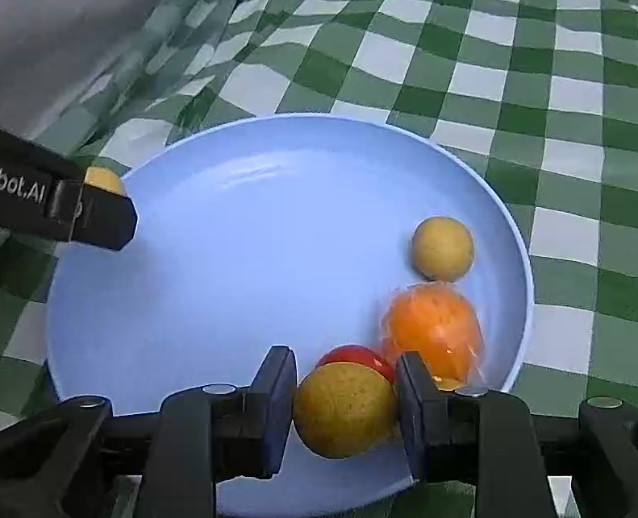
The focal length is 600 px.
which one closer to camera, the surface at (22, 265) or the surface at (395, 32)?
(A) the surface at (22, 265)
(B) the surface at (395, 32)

(A)

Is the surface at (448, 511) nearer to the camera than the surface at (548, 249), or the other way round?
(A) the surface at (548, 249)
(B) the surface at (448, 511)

(B)

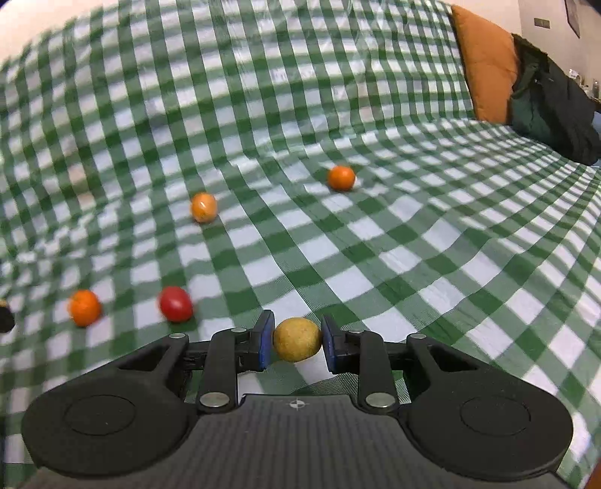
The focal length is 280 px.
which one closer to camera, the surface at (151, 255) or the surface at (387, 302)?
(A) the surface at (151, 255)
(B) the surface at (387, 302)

(B)

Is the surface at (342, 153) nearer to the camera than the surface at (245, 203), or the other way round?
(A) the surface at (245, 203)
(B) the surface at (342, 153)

(A)

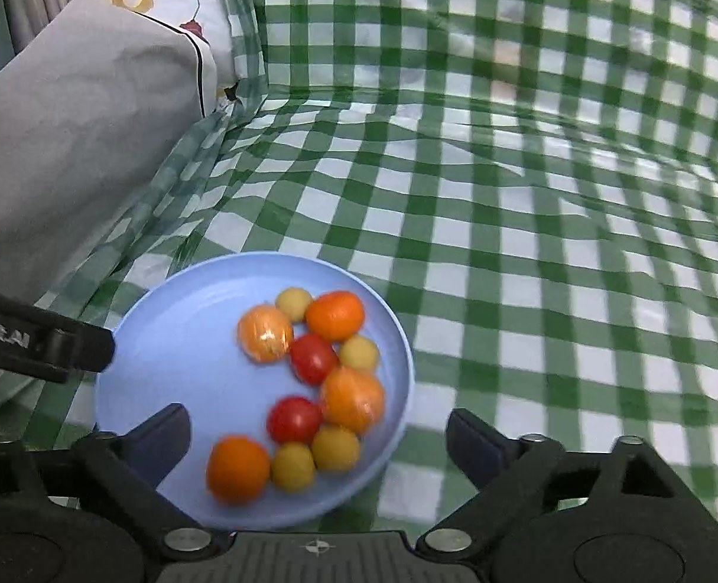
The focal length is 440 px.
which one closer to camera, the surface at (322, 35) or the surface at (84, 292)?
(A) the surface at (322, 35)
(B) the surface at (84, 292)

(B)

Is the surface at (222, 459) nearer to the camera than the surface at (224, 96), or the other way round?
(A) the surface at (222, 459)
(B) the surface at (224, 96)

(A)

